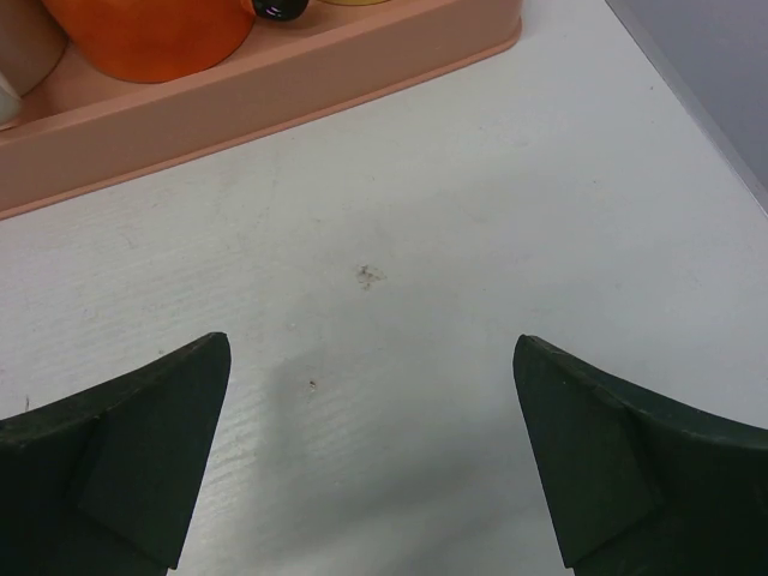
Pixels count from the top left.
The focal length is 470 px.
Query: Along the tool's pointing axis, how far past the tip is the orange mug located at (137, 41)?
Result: 12.9 cm.
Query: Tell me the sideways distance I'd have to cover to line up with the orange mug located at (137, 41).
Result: 10.3 cm left.
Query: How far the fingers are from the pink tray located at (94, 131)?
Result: 15.3 cm.
